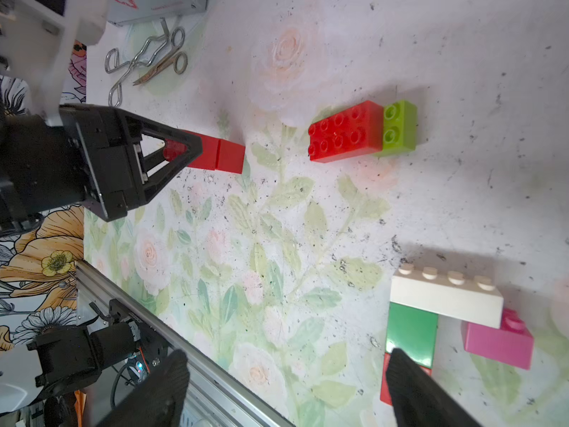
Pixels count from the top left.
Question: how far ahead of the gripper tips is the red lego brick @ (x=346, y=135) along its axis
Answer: 0.137 m.

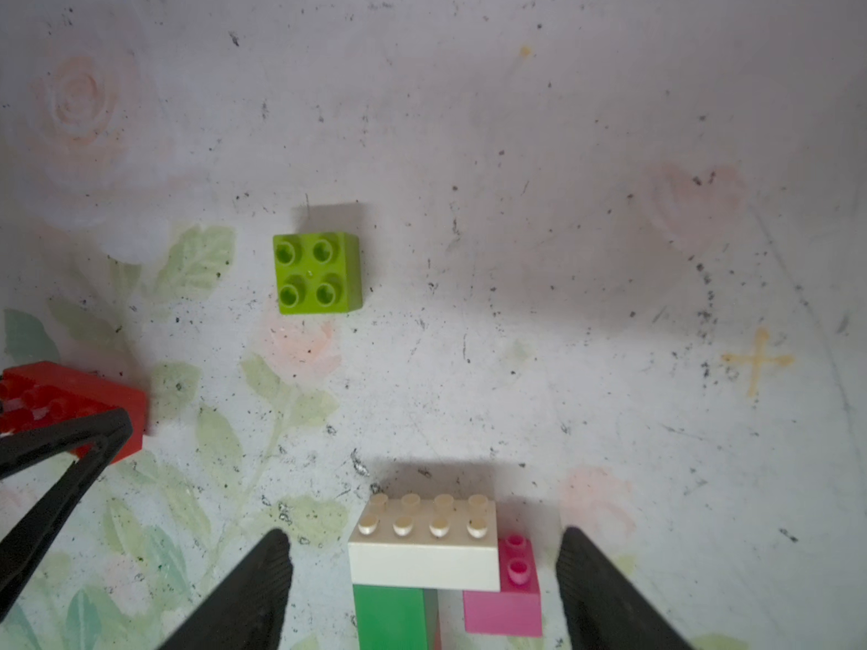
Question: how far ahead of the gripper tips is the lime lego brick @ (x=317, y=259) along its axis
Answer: 0.085 m.

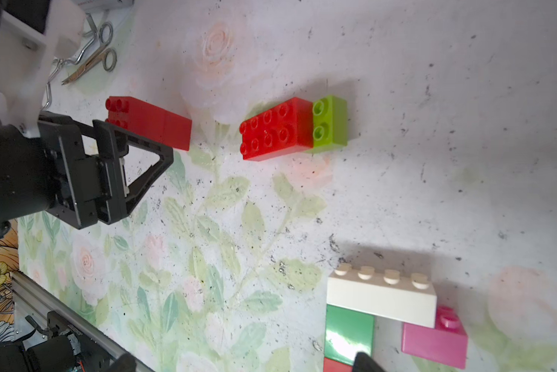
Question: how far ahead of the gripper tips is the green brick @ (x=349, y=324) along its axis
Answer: 0.065 m.

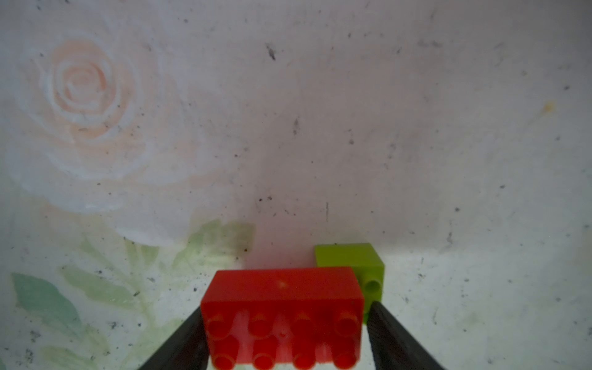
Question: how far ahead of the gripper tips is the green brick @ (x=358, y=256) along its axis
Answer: 0.018 m.

